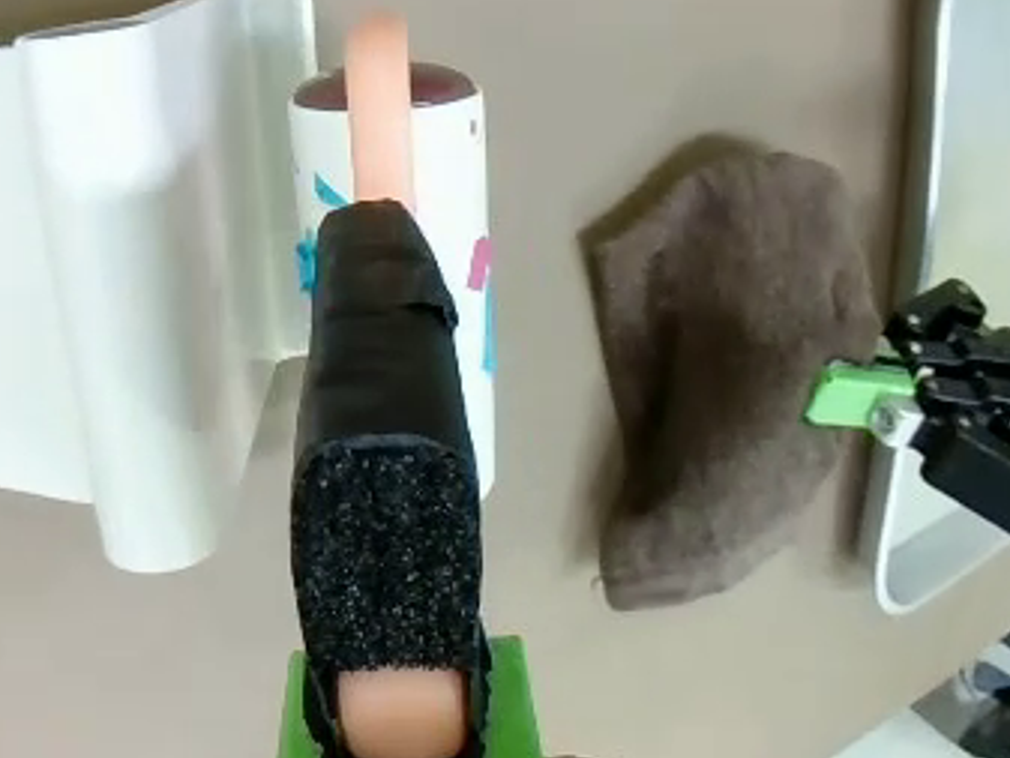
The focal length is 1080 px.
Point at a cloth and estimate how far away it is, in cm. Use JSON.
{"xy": [720, 370], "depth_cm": 37.8}
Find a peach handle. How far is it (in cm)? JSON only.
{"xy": [379, 73], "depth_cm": 16.0}
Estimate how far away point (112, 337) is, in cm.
19.4
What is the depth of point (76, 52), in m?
0.171
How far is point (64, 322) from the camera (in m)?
0.196
